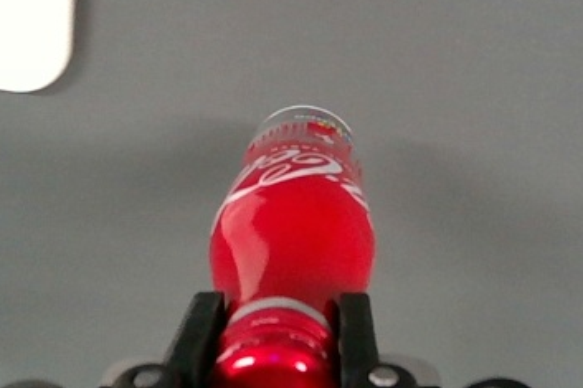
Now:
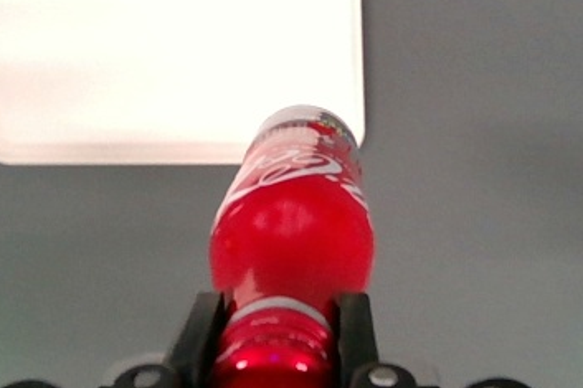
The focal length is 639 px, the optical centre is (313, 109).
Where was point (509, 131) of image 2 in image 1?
[271, 86]
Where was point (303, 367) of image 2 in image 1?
moved
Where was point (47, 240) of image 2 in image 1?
out of view
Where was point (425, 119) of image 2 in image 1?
[158, 52]
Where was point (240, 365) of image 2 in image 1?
moved
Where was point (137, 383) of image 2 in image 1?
on the gripper
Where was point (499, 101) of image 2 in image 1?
[261, 41]
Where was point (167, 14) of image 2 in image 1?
out of view
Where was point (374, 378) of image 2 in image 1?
on the gripper
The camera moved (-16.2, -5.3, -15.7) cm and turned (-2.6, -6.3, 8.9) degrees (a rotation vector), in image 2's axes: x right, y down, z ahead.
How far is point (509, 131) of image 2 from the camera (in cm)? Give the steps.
Same point in image 1: (271, 86)
Lens distortion: small
With the camera's turn undone = (271, 86) rotated by (2.6, 6.3, -8.9) degrees = (336, 58)
Disparity in x = 336 - 509 = -173 px
Pixels from centre = 336 - 313 = 23 px
Depth = (focal length × move right - pixels from centre × move ahead) / disparity = (639 × (-16.2) - 23 × (-15.7)) / (-173) = (-10351.8 - (-361.1)) / (-173) = -9990.7 / (-173) = 57.7 cm
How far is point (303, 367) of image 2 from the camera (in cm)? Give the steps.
Same point in image 1: it moved, so can't triangulate
Estimated depth ≈ 13.0 cm
